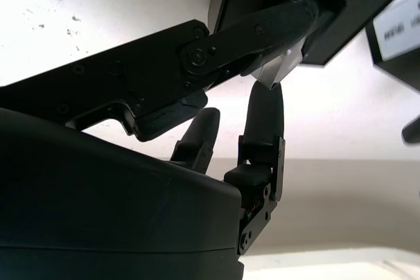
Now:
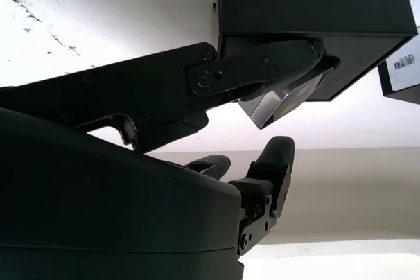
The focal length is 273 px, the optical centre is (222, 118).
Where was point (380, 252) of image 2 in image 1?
[348, 263]
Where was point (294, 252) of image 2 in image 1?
[265, 264]
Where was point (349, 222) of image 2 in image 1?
[317, 235]
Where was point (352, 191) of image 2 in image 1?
[320, 204]
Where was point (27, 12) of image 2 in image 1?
out of view
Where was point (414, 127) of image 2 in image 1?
[382, 133]
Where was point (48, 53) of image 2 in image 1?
out of view
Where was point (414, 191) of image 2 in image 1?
[377, 204]
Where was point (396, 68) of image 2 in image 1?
[387, 38]
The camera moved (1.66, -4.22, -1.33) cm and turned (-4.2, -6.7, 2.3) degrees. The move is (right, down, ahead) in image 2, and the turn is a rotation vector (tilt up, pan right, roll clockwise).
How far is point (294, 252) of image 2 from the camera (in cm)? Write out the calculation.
Match in image 1: (265, 264)
Lens distortion: small
Corrected for the turn = (265, 264) rotated by (4.2, 6.7, -2.3) degrees = (302, 240)
Shift in y = 240 − 252 = -12 px
Pixels from centre = 240 − 118 = 122 px
Depth = (focal length × move down − pixels from centre × move ahead) ÷ shift = (273 × (-4.22) − 122 × (-1.33)) ÷ (-12) = (-1152.06 − (-162.26)) ÷ (-12) = -989.8 ÷ (-12) = 82.5 cm
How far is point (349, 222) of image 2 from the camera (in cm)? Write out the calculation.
Match in image 1: (317, 235)
Lens distortion: small
Corrected for the turn = (317, 235) rotated by (4.2, 6.7, -2.3) degrees = (356, 213)
Shift in y = 213 − 222 = -9 px, too small to triangulate
Estimated depth ≈ 107.0 cm
